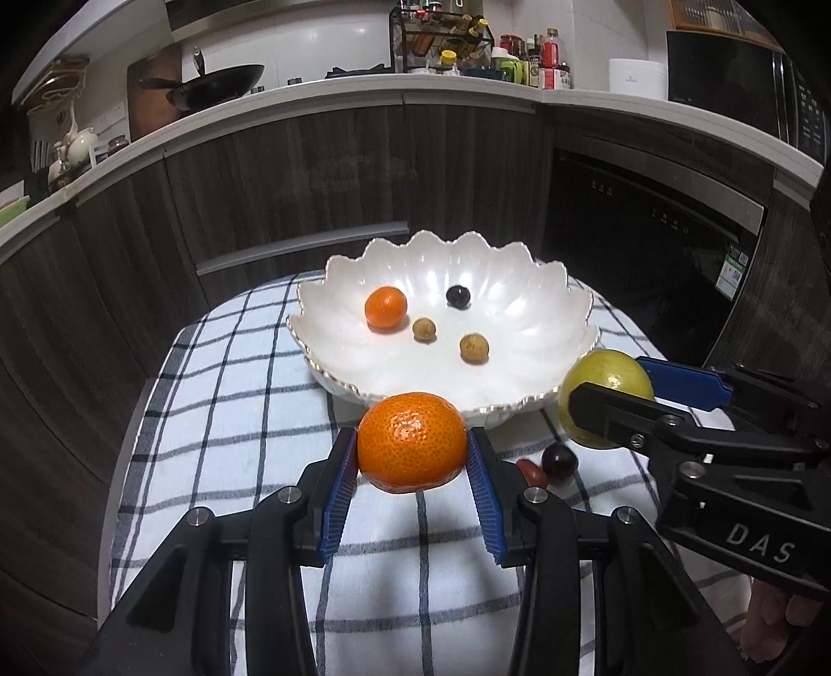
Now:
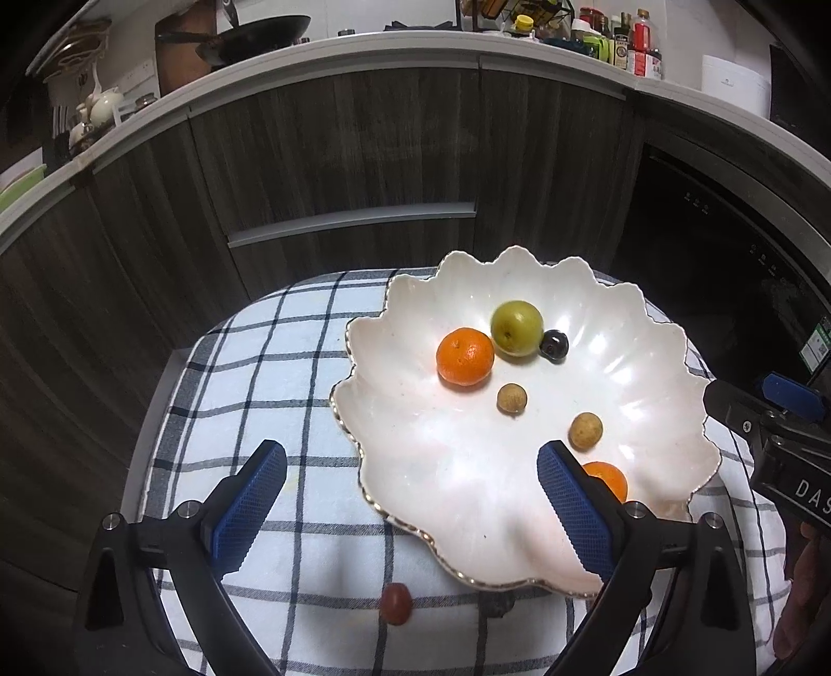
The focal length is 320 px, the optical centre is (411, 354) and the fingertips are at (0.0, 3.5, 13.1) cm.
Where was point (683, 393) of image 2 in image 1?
[565, 308]
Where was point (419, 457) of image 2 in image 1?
[355, 373]
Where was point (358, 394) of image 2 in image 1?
[307, 327]
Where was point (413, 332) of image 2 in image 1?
[347, 295]
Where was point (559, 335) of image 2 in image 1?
[462, 288]
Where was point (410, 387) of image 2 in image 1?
[347, 332]
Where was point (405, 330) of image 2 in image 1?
[341, 294]
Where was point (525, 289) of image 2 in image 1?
[433, 260]
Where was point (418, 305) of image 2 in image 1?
[350, 277]
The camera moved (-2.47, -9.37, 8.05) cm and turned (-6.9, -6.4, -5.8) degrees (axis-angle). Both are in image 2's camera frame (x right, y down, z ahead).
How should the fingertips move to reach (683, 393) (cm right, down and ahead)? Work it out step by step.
In image 1: (565, 308)
Lens distortion: too large to triangulate
Depth ~ 18.3 cm
Right of the camera ~ 21.6 cm
Down from the camera ~ 3.1 cm
From the fingertips = (right, down, depth) - fingertips = (21.6, 3.1, 18.3) - (0.0, 3.5, 13.1) = (21.6, -0.4, 5.2) cm
If I closed now, would that point be between the fingertips? no
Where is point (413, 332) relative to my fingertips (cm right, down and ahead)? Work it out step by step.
In image 1: (347, 295)
Lens distortion: small
With the camera's turn undone = (347, 295) rotated by (6.9, 6.4, 5.8) degrees = (390, 251)
Parallax in y = 251 - 332 = -81 px
Pixels from centre = 251 - 354 = -103 px
Depth = (focal length * move down - pixels from centre * move ahead) / parallax = (320 * (-9.37) - (-103) * 8.05) / (-81) = (-2998.4 - (-829.15)) / (-81) = -2169.25 / (-81) = 26.8 cm
Right of the camera = (x - centre x) * depth / focal length = (413 - 411) * 26.8 / 320 = 0.2 cm
Down from the camera = (y - centre y) * depth / focal length = (332 - 354) * 26.8 / 320 = -1.8 cm
From the fingertips = (right, down, depth) - fingertips = (0.2, -1.8, 26.8) - (0.0, 3.5, 13.1) = (0.2, -5.3, 13.7) cm
If I closed now, would that point be between the fingertips? no
